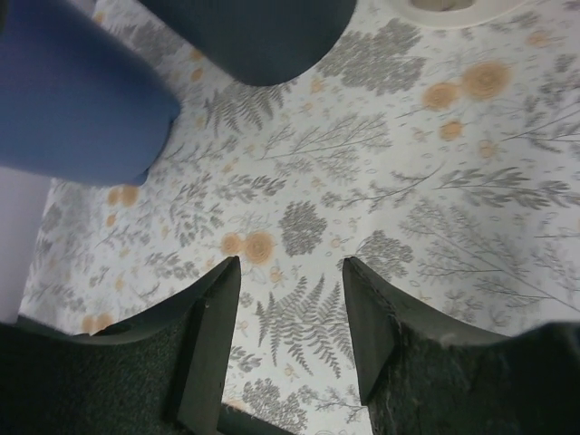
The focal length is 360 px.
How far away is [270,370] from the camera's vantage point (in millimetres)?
382

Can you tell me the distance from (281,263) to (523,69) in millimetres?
299

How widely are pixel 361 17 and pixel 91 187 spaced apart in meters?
0.501

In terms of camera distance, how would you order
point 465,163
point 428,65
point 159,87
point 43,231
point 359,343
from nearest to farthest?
1. point 359,343
2. point 465,163
3. point 428,65
4. point 159,87
5. point 43,231

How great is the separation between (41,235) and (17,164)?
1.014ft

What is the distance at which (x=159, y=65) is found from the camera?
57.6cm

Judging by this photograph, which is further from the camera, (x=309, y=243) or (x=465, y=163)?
(x=309, y=243)

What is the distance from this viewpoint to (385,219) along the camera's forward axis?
1.153 feet

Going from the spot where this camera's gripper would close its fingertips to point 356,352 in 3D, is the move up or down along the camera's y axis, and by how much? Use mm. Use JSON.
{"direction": "down", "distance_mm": 28}

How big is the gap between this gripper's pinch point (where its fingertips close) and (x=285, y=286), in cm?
24.8

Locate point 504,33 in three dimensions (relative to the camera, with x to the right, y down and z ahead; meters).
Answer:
(0.199, -0.177, 0.330)

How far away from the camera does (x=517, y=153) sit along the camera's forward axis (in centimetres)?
30.6

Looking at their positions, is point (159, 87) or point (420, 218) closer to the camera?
point (420, 218)

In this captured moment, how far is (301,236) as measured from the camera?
393 millimetres

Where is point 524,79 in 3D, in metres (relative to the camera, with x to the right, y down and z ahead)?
(0.207, -0.128, 0.315)

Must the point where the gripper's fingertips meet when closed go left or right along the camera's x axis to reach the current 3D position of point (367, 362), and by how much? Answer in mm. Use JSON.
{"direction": "right", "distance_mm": 23}

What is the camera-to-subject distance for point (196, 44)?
15.79 inches

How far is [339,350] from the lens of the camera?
0.350 metres

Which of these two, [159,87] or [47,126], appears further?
[159,87]

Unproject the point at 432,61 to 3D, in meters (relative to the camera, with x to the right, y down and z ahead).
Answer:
(0.142, -0.163, 0.358)

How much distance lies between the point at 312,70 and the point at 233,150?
0.141 m

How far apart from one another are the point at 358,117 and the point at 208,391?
13.51 inches

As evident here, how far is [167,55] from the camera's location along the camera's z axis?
57.3 centimetres

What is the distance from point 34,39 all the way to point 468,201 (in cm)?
44.0

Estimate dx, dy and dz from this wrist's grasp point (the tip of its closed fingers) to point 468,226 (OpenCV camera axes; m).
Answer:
(0.157, -0.015, 0.165)

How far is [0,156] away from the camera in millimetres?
382

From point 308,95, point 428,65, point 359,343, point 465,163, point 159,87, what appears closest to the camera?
point 359,343
